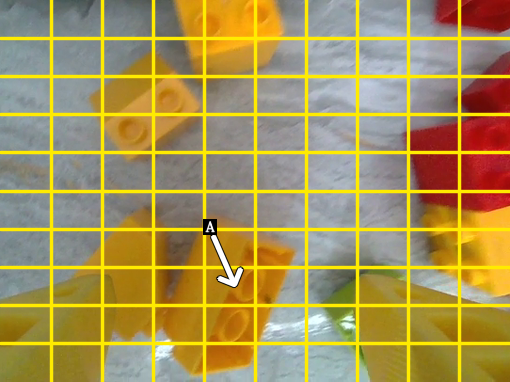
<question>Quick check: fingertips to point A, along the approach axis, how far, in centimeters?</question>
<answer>2.8 cm</answer>
